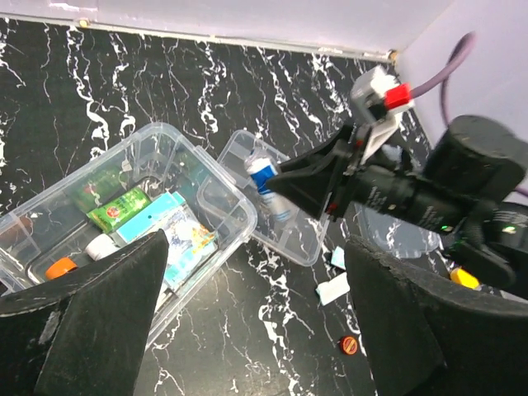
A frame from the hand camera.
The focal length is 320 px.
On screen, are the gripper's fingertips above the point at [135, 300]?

Yes.

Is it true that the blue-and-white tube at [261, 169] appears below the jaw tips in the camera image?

No.

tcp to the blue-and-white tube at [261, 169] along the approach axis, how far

7.8 in.

